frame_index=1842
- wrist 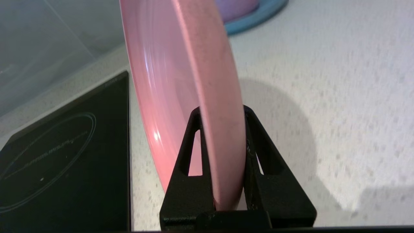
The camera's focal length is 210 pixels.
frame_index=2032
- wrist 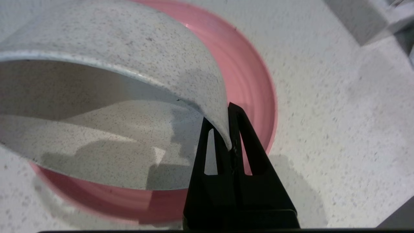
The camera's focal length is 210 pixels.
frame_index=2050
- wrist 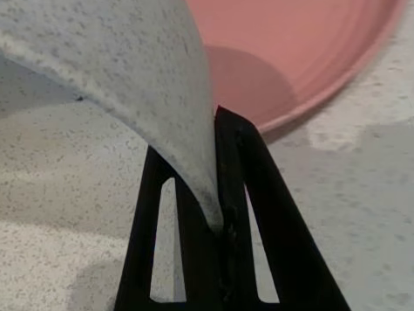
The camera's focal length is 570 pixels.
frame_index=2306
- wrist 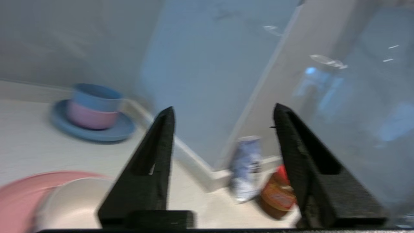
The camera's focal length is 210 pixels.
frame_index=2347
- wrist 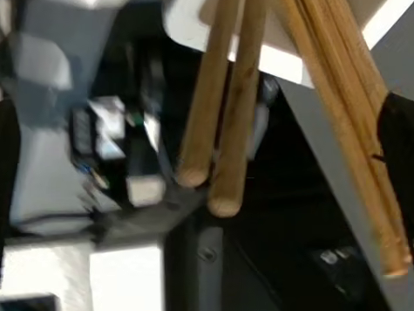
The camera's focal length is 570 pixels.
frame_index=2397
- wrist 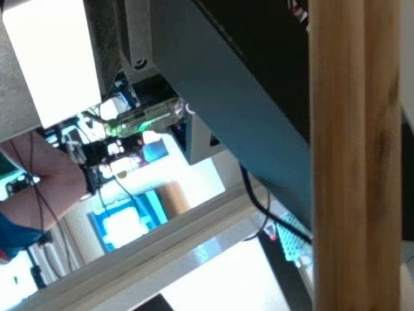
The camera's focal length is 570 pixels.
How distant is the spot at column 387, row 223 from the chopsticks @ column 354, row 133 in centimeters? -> approximately 1.5 cm
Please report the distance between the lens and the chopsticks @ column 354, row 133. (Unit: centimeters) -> approximately 8.4 cm
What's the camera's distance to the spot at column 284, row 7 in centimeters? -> approximately 31.1 cm
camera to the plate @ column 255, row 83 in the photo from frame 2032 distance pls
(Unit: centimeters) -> approximately 20.7 cm
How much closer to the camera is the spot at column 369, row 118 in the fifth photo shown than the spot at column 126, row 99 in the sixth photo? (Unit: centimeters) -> 29.0 cm
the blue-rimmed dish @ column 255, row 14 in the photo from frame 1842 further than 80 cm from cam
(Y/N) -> N
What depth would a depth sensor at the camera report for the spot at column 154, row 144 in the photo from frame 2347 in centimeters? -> approximately 74.3 cm
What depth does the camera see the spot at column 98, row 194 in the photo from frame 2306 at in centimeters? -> approximately 31.5 cm
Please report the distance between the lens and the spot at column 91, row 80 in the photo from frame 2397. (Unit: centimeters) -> approximately 41.2 cm
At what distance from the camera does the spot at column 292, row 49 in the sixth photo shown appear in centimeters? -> approximately 30.4 cm
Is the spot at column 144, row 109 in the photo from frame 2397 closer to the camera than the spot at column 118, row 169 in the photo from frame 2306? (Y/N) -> N
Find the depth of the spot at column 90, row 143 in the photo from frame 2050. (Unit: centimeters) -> approximately 18.3 cm
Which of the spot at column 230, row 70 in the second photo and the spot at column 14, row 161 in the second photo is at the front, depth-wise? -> the spot at column 14, row 161 in the second photo
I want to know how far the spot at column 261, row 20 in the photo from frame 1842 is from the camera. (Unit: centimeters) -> approximately 36.0 cm
